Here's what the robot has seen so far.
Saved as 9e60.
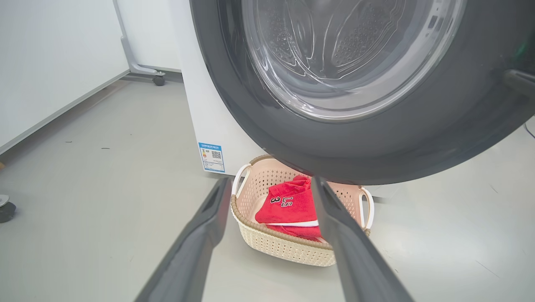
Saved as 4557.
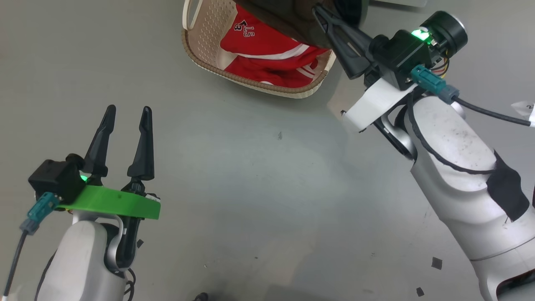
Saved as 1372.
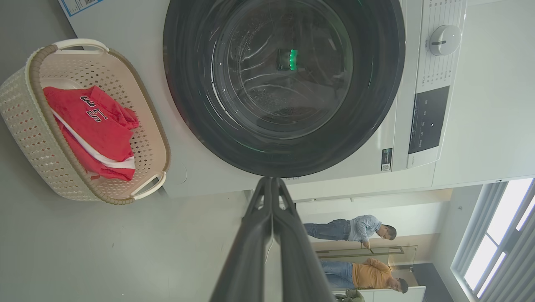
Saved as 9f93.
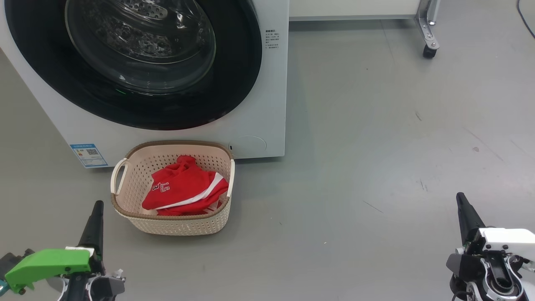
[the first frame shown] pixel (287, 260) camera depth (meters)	0.451
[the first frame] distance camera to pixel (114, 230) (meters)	0.473
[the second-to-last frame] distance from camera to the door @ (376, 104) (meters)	0.429
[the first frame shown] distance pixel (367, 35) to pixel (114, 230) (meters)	0.692
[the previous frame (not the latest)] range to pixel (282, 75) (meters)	0.477
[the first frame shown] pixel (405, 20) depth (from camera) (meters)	0.340
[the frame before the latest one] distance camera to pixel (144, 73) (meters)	0.444
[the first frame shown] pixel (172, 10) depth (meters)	0.375
